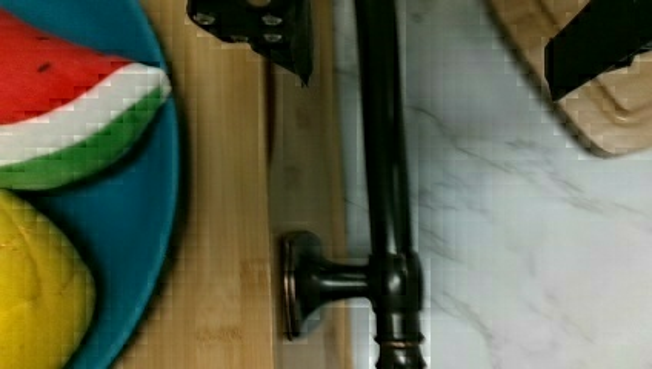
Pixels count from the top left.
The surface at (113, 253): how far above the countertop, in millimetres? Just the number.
137

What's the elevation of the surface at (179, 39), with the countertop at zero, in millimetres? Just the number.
132

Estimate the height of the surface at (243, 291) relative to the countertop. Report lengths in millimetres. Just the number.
131

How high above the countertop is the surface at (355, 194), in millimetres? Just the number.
0

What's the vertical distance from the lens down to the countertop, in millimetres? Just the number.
319

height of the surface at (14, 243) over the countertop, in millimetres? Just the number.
182

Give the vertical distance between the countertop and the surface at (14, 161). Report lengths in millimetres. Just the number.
183

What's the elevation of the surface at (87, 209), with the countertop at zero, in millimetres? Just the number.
137

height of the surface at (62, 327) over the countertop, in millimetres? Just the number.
167

